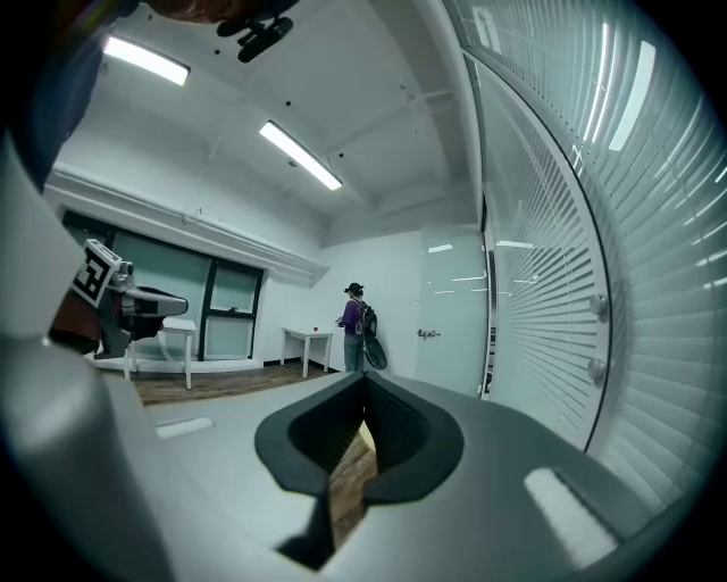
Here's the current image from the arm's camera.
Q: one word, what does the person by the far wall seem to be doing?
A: Standing
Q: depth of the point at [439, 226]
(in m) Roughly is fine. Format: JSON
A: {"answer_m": 1.9}
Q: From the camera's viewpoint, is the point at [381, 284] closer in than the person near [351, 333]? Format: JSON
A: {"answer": false}
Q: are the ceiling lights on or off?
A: The ceiling lights are on.
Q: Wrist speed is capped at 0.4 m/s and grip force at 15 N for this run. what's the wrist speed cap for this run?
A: 0.4 m/s
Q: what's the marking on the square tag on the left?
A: It has a black and white block pattern, like a fiducial marker.
